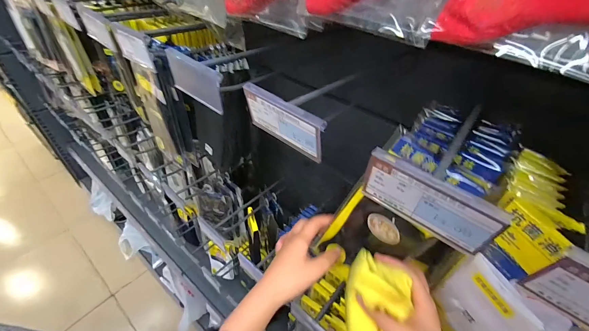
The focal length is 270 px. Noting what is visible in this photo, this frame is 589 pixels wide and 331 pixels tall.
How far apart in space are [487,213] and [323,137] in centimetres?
54.5

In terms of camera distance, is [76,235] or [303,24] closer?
[303,24]

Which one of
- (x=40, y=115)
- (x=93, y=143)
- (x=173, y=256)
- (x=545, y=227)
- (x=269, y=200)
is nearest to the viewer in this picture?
(x=545, y=227)

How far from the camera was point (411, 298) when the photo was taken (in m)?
0.30

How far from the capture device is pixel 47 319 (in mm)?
1282

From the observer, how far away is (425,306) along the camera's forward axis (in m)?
0.30

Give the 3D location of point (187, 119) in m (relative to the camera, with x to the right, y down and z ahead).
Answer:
(-0.208, -0.088, 0.522)

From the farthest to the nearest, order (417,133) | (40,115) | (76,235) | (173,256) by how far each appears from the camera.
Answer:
(76,235) > (40,115) > (173,256) > (417,133)

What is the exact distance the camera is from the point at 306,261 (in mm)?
335

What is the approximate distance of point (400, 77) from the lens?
0.48 metres

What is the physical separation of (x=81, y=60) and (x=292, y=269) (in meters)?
0.86

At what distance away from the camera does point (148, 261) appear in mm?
1403

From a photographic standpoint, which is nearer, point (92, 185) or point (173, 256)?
point (173, 256)

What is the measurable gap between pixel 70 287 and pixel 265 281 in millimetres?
1770

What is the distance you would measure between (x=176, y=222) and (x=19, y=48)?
102.0cm

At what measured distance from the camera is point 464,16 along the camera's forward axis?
16.4 centimetres

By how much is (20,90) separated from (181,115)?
1571 mm

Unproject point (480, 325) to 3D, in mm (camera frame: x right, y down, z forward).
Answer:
(212, 182, 307)

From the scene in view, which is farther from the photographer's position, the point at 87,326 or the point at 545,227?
the point at 87,326

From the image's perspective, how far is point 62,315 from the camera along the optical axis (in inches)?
49.95

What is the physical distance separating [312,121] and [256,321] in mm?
240

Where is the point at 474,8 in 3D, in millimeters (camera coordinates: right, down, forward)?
(107, -93, 160)

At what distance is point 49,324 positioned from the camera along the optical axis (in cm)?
121.0
